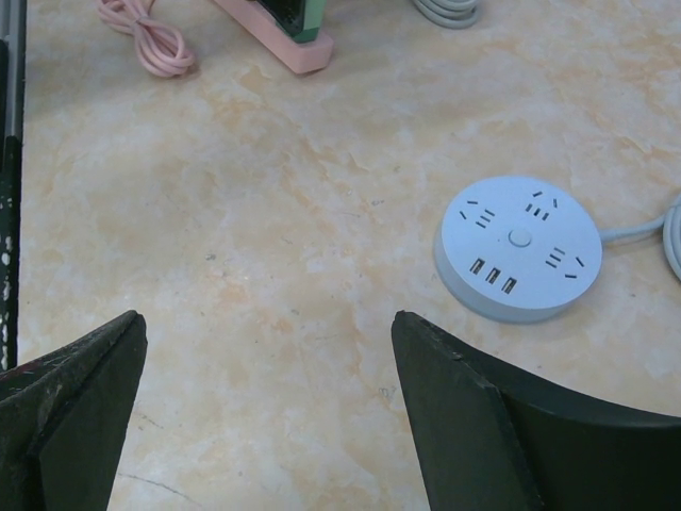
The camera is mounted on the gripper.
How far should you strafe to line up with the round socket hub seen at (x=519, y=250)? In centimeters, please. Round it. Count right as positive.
+17
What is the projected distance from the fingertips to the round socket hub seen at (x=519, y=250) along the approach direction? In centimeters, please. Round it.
13
